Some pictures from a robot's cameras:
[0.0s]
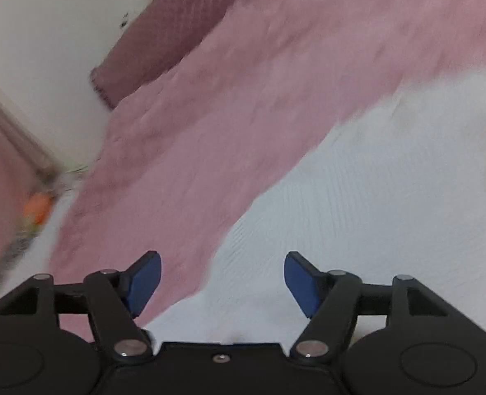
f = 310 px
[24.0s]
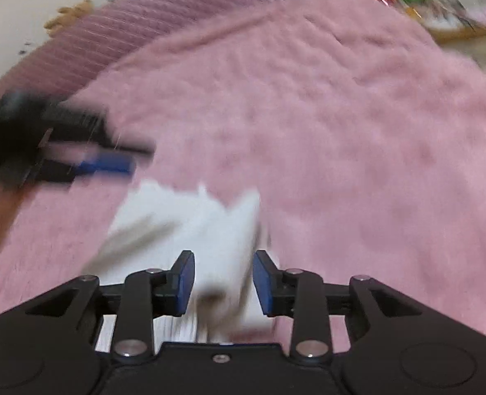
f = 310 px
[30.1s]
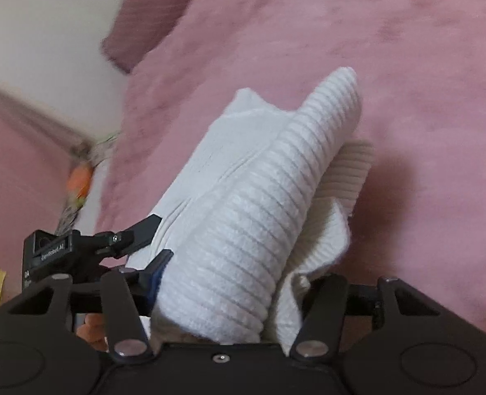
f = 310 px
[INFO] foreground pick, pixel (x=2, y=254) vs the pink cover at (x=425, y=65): The pink cover at (x=425, y=65)
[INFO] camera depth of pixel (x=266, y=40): 57 centimeters
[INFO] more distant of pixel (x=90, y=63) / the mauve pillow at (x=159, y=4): Pixel (x=90, y=63)
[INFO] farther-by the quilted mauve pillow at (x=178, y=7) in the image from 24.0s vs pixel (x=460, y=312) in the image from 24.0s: 99 centimeters
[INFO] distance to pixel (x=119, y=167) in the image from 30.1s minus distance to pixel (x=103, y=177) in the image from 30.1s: -23 centimeters
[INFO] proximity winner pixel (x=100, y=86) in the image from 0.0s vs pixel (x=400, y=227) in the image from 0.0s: Pixel (x=400, y=227) in the image from 0.0s
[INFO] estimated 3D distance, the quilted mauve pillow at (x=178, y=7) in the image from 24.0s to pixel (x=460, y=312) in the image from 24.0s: 141 centimeters
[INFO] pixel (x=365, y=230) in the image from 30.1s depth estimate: 20 centimeters
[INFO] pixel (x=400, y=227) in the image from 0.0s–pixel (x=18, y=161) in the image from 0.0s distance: 151 centimeters
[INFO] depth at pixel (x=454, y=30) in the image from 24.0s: 62 centimeters
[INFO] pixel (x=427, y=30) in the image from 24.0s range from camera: 58 centimeters
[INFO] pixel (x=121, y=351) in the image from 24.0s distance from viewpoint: 6 centimeters
